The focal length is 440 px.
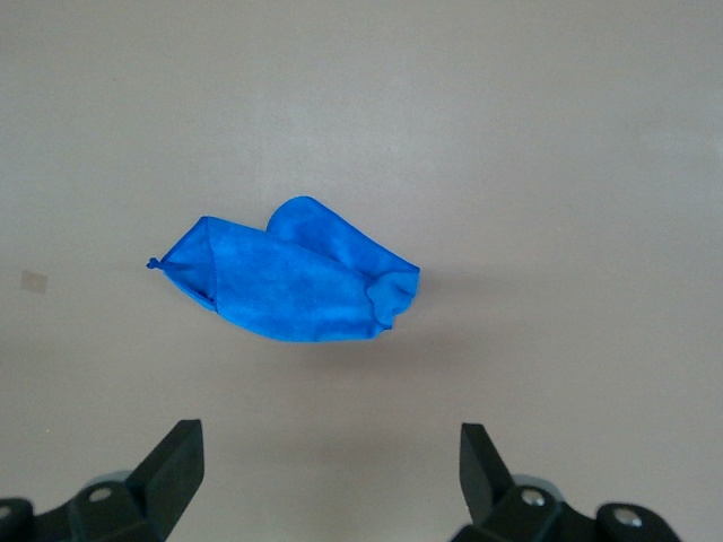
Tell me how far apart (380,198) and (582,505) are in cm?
49.0

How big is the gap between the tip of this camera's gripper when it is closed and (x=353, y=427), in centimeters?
41.9

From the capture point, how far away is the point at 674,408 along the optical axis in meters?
0.56

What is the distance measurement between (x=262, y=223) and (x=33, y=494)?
0.47 meters

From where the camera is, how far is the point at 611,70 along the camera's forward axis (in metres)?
0.50

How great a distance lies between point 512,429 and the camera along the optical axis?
564 mm

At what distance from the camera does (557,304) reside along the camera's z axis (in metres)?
0.54

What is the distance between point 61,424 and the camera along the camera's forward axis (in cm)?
55.0

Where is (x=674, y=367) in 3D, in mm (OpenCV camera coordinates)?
(399, 122, 556)

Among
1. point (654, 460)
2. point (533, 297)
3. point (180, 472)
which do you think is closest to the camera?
point (180, 472)

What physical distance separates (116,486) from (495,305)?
485mm

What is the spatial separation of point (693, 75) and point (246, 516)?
0.77 m

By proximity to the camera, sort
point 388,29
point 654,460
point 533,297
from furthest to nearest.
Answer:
point 654,460 > point 533,297 > point 388,29

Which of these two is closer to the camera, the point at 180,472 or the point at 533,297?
the point at 180,472

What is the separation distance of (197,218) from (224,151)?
0.09m

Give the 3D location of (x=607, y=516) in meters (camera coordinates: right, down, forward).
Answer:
(0.054, 0.054, 0.096)

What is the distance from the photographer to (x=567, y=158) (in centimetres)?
51.2

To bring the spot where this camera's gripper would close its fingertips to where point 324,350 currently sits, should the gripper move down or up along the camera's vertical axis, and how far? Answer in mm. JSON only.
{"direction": "down", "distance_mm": 37}

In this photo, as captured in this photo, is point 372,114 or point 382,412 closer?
point 372,114

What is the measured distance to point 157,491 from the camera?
11.7 cm

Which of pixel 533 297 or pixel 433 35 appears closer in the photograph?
pixel 433 35

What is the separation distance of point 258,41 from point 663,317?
59.1 cm

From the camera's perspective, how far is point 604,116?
506 mm

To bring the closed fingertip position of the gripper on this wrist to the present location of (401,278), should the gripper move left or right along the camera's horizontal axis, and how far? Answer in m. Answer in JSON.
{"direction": "right", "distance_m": 0.053}

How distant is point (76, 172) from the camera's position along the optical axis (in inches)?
19.81

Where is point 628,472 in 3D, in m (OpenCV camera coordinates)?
(0.352, 0.266, 0.576)

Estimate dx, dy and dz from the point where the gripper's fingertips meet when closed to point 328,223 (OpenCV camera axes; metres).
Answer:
(-0.032, -0.119, 0.354)
